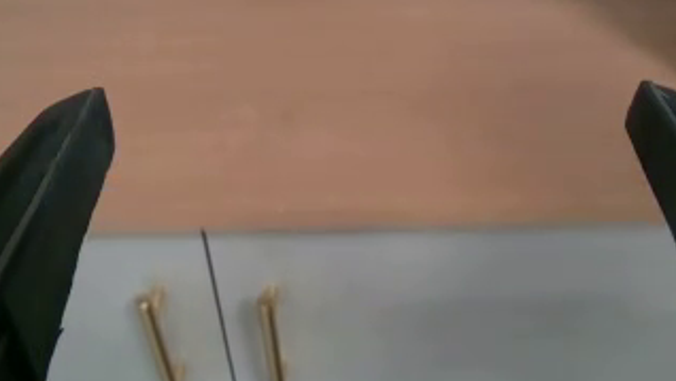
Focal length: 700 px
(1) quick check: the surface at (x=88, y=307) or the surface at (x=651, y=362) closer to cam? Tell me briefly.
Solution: The surface at (x=88, y=307), I think.
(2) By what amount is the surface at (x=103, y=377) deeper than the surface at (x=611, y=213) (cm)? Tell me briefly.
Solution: Around 14.9cm, I think.
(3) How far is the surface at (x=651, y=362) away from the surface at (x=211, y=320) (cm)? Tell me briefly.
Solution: About 35.9cm, straight-line.
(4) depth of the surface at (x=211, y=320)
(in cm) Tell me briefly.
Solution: It's roughly 50.6cm from the lens.
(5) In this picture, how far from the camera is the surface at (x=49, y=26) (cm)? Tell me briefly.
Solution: About 57.8cm.
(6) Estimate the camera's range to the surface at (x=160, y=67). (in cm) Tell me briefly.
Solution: The depth is 52.9cm.
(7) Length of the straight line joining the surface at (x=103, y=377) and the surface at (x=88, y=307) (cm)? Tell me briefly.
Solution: About 11.1cm, straight-line.
